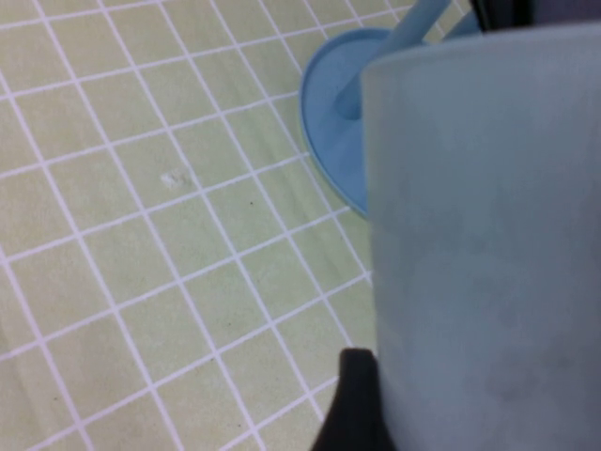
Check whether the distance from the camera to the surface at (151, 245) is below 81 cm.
Yes
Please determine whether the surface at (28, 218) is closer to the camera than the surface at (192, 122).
Yes
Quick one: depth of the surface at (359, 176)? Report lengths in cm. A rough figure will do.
42 cm
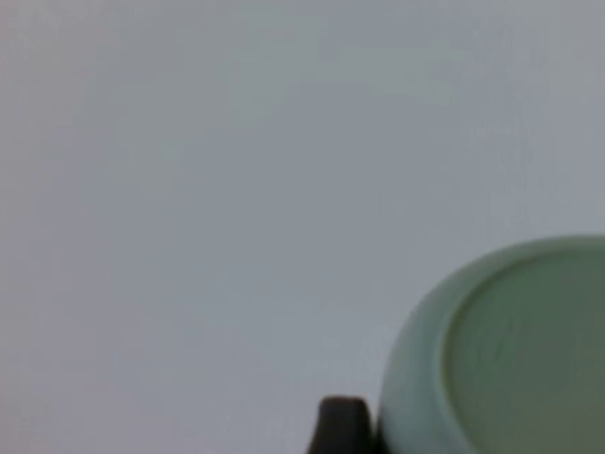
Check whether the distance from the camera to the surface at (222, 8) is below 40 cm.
No
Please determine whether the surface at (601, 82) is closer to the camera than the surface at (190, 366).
Yes
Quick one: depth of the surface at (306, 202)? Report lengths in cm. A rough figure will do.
50 cm
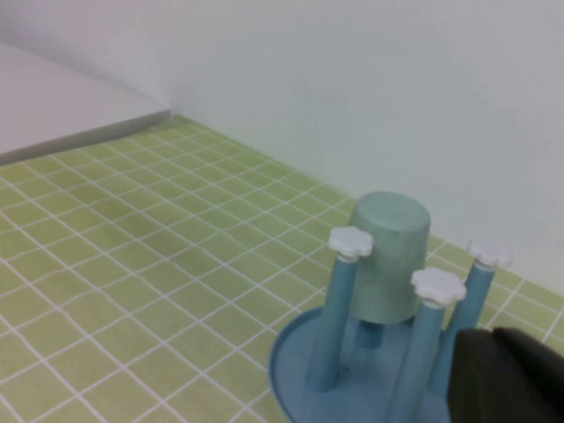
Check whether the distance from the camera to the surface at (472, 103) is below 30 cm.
No
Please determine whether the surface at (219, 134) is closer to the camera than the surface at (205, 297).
No
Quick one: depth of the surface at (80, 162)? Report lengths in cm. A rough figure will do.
74 cm
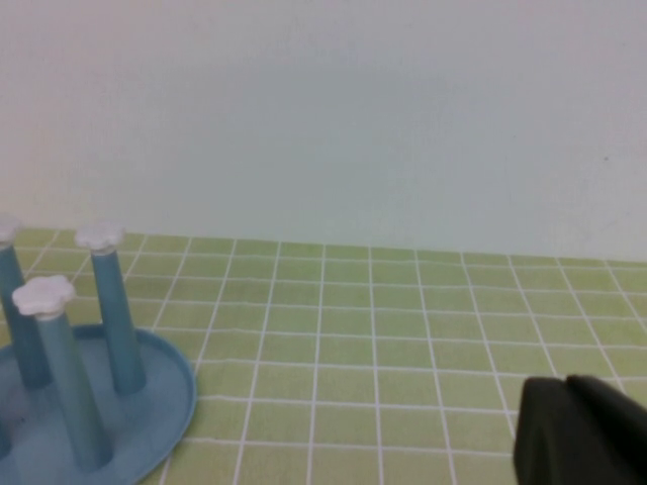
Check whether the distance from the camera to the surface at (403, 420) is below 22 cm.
No
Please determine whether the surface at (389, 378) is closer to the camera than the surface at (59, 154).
Yes
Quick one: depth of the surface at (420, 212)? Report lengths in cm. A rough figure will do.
63 cm
